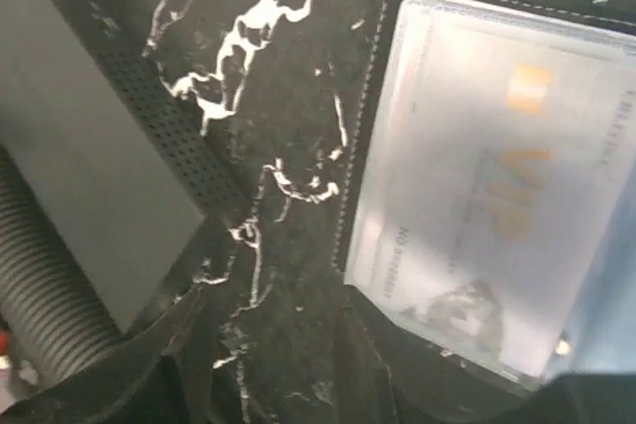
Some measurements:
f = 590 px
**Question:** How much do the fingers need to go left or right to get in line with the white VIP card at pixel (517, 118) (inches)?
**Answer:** 2.4 in to the right, more or less.

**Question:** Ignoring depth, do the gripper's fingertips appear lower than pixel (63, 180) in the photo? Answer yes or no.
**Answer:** Yes.

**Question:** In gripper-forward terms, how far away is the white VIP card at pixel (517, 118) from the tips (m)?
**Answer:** 0.032 m from the fingertips.

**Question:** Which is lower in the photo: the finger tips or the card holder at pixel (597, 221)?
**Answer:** In the photo, the finger tips appear lower than the card holder at pixel (597, 221).

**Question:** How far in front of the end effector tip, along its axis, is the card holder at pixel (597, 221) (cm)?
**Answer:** About 0.9 cm along the axis.

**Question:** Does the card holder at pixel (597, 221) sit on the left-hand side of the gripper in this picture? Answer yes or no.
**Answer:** No.

